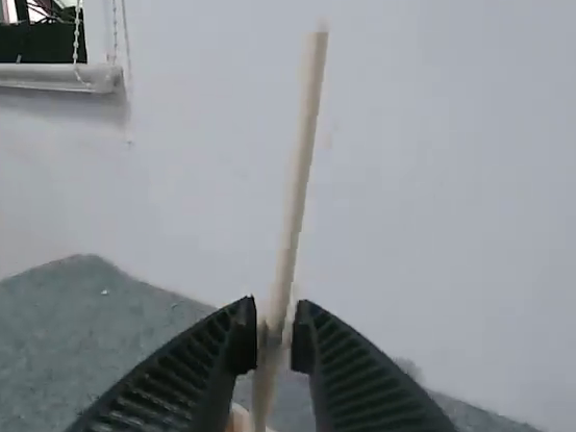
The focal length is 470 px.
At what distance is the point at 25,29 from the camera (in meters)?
0.58

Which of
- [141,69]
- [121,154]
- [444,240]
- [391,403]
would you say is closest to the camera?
[391,403]

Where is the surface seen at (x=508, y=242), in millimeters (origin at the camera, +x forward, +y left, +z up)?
(366, -172, -20)

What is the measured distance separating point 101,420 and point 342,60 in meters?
0.36

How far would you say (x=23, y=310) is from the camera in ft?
1.74

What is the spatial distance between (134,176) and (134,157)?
23 millimetres

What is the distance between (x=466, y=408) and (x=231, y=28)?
1.288 feet

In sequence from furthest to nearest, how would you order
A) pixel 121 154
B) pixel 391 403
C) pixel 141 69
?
pixel 121 154, pixel 141 69, pixel 391 403

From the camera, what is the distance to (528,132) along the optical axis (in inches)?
13.22

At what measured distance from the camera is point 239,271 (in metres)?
0.52

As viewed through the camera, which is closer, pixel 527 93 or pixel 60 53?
pixel 527 93

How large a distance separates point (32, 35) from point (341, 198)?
0.44 meters

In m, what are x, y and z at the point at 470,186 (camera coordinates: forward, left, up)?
(0.368, -0.143, 0.023)

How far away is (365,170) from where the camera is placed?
409 millimetres

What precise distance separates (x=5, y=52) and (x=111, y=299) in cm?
34.8

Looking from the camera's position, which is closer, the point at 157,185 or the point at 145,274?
the point at 157,185

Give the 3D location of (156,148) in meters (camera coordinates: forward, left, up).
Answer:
(0.521, 0.145, 0.075)

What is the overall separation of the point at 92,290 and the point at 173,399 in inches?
21.03

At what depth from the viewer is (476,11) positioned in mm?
326

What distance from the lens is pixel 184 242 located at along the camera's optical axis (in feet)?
1.79

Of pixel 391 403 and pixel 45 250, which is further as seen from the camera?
pixel 45 250

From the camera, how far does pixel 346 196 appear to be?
0.43 metres

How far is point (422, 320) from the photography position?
423 millimetres
